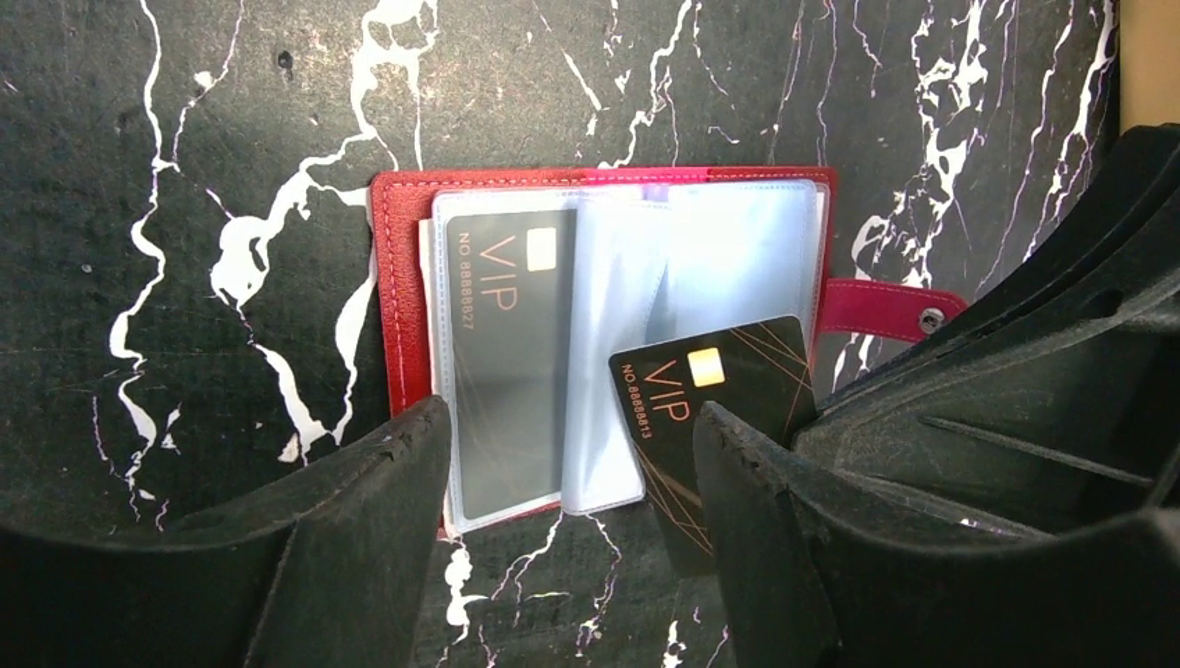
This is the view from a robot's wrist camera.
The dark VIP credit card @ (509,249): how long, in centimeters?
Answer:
8.7 cm end to end.
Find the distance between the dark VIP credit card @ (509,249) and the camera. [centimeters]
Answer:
The depth is 15.8 cm.
